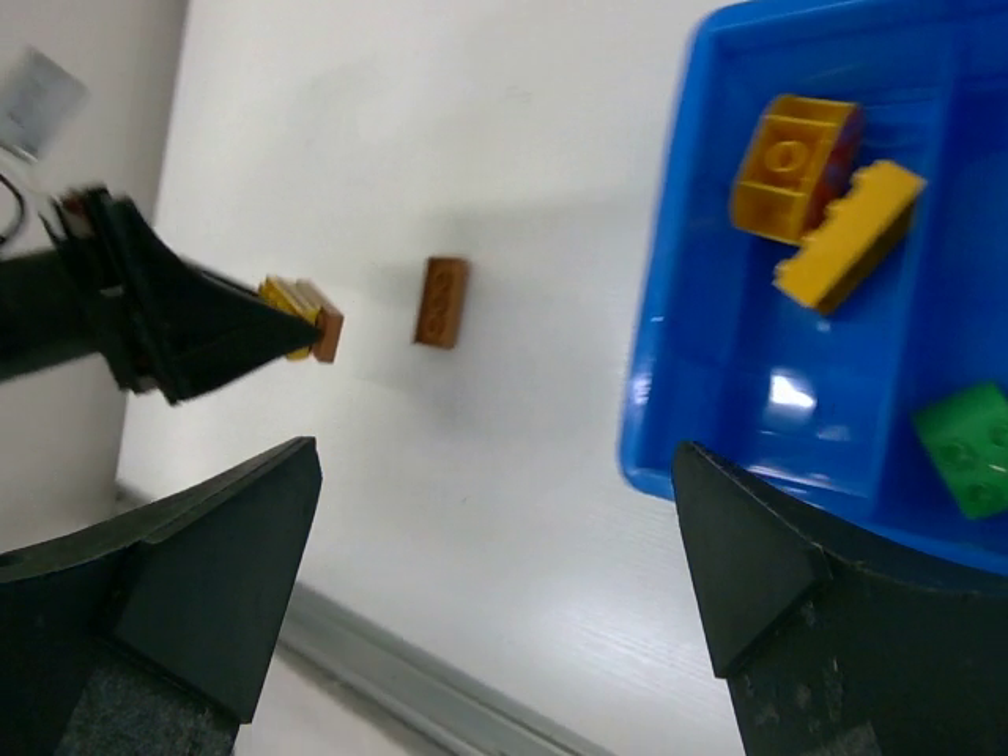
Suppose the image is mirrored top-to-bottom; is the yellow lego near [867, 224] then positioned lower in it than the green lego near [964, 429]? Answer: yes
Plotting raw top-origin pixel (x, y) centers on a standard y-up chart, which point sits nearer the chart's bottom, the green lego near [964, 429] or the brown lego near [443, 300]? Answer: the brown lego
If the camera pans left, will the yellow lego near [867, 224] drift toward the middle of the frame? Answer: no
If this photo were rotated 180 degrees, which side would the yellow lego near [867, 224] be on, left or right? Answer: left
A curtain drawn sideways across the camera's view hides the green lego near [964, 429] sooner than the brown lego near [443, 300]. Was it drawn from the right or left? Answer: right
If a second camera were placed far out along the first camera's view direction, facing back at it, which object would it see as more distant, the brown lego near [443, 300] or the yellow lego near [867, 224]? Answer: the yellow lego
